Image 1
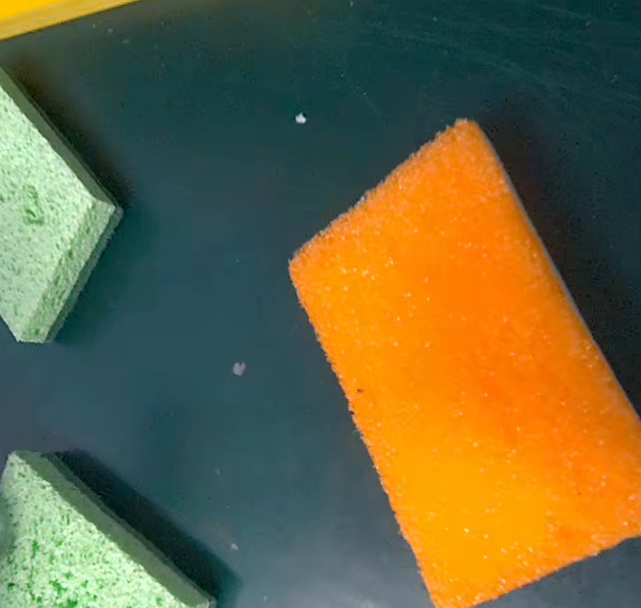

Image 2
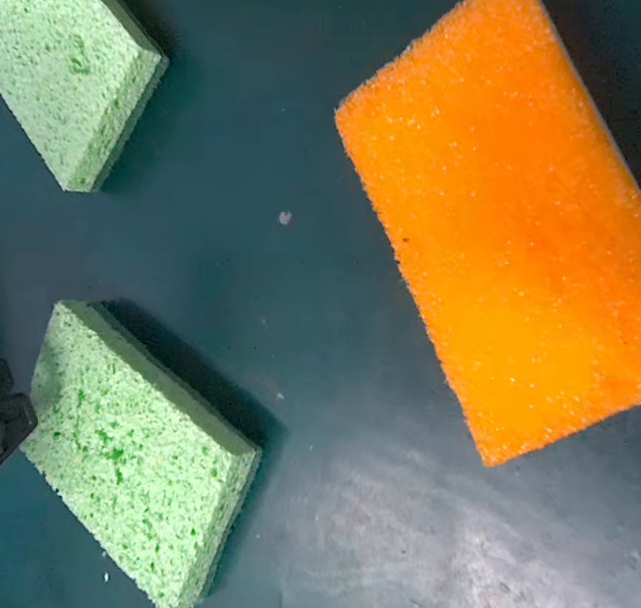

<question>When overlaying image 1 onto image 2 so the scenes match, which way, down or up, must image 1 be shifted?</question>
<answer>up</answer>
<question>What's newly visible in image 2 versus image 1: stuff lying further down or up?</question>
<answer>down</answer>
